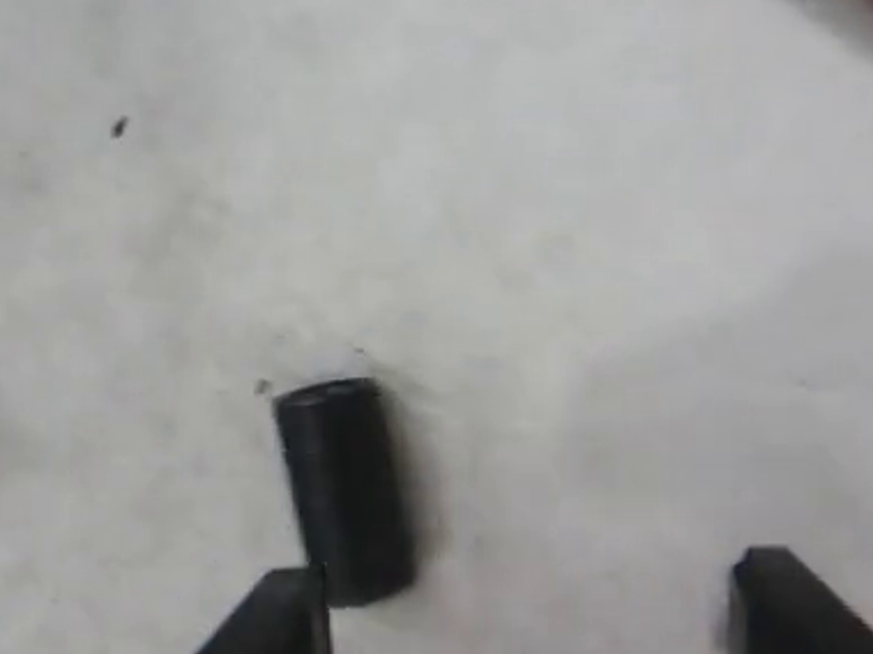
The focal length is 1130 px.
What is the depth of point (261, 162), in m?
0.196
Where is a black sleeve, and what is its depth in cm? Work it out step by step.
Location: (344, 487)
Opposite edges: (327, 383), (375, 601)
Span in pixels = √((375 − 327)² + (601 − 383)²) = 223 px
True span ≈ 3.6 cm
Distance = focal length × true span / span in pixels = 1130 × 3.6 / 223 = 18.2 cm
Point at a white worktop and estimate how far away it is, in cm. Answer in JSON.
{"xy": [54, 65], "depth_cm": 19.9}
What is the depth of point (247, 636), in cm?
9.3
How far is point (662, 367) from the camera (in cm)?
19.1
